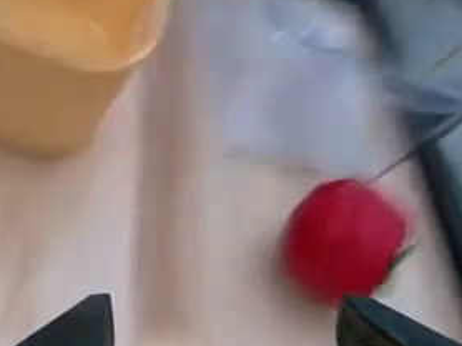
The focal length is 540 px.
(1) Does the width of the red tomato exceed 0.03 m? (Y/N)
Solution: Y
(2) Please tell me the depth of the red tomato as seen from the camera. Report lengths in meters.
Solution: about 0.271 m
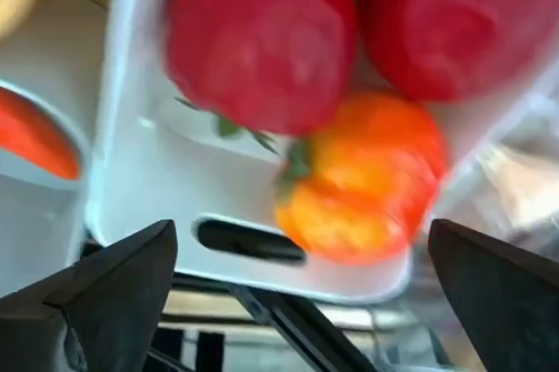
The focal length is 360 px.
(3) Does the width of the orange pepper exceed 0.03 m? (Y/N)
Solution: Y
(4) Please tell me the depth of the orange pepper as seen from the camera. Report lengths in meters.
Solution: about 0.140 m
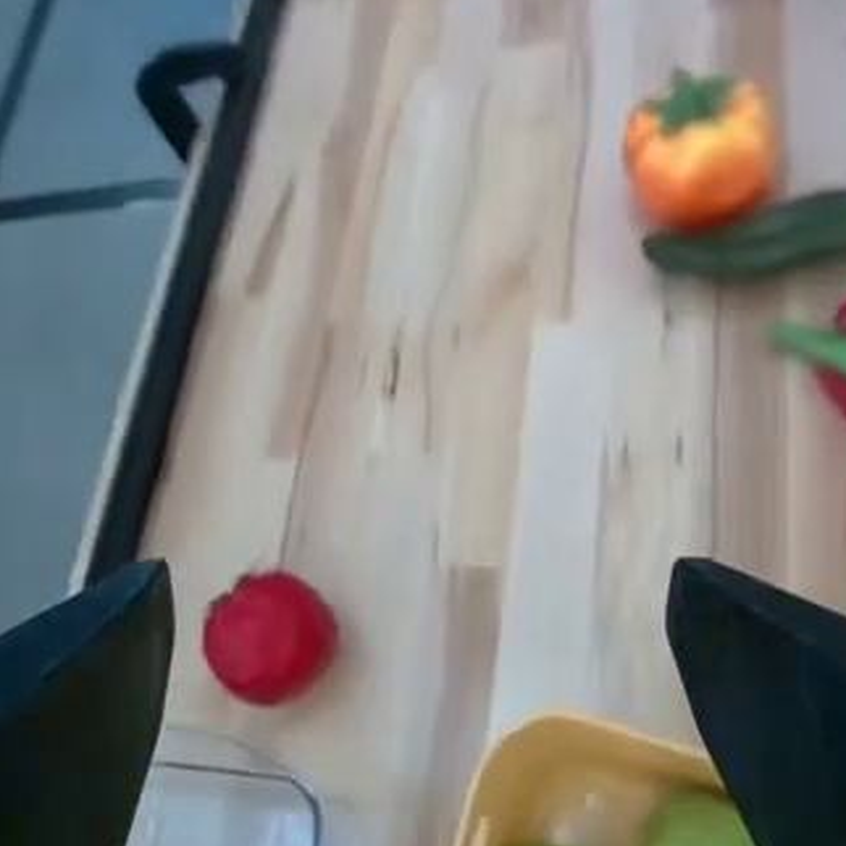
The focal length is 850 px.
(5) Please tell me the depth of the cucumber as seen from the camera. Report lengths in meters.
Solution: about 0.431 m
